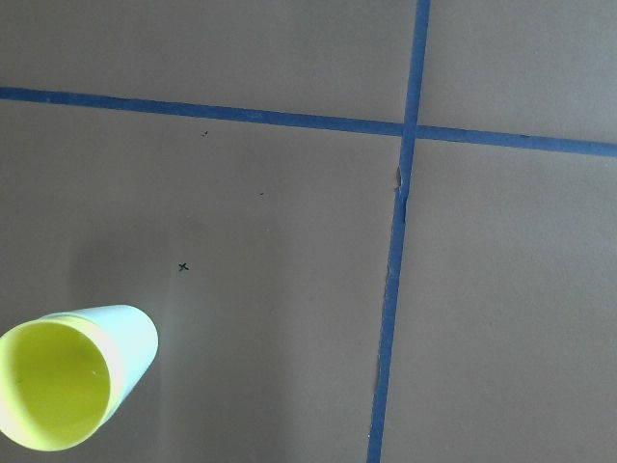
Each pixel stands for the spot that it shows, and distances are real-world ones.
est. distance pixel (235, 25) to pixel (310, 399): 30 centimetres
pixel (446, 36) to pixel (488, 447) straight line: 32 centimetres
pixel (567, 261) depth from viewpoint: 34 centimetres
